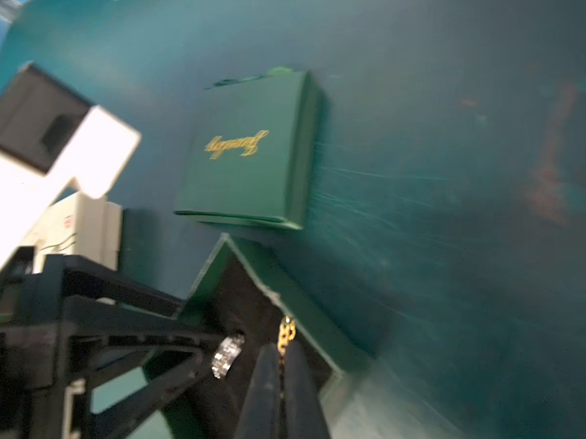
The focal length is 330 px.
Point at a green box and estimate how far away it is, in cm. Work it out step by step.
Pixel: (246, 182)
Opposite edges: (238, 224), (258, 78)
Apparent size = sqrt((258 - 238)^2 + (224 - 78)^2) = 147 px
True size: about 8.7 cm
Depth = focal length * true size / apparent size = 330 * 8.7 / 147 = 19.5 cm
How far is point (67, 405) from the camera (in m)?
0.120
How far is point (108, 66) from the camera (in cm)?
36.4
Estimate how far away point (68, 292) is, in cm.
16.6
